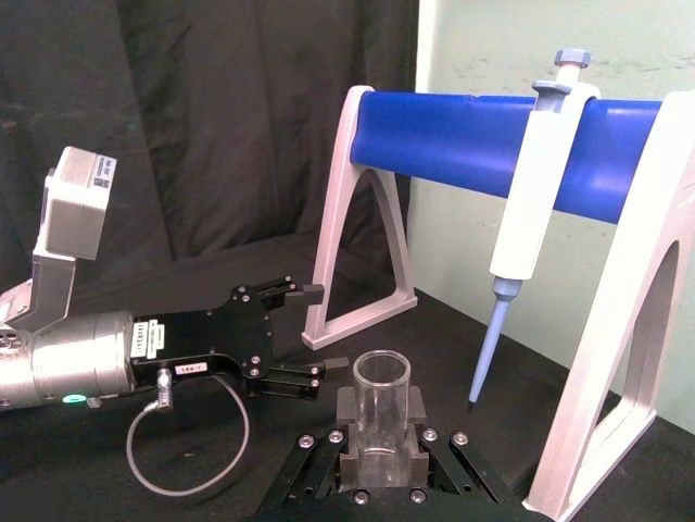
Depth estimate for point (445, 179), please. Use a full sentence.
The distance between the lens and point (445, 179) is 35 centimeters.
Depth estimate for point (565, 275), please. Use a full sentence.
The distance between the lens and point (565, 275) is 75 centimeters.
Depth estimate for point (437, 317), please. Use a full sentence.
The distance between the lens and point (437, 317) is 56 centimeters.
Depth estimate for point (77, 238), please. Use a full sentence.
The distance between the lens and point (77, 238) is 21 centimeters.
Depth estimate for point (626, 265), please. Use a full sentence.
The distance between the lens and point (626, 265) is 23 centimeters.
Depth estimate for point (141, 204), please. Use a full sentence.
The distance between the lens and point (141, 204) is 67 centimeters.
